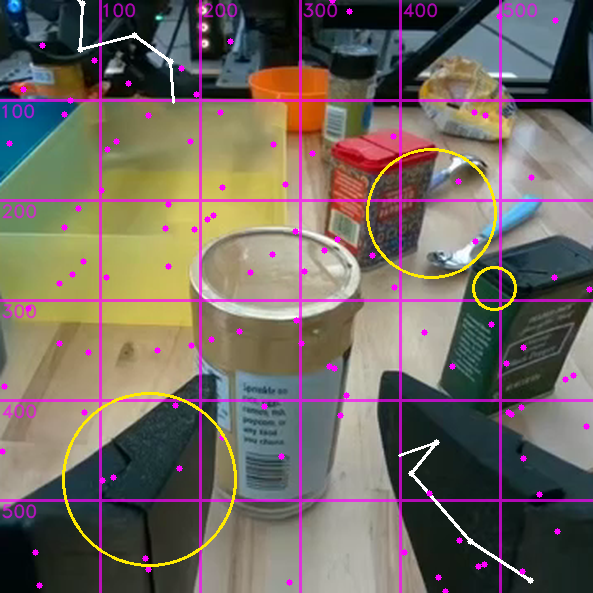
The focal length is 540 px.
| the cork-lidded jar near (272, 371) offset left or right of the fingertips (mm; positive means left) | 3 |
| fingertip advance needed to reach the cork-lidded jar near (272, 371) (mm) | 60 |
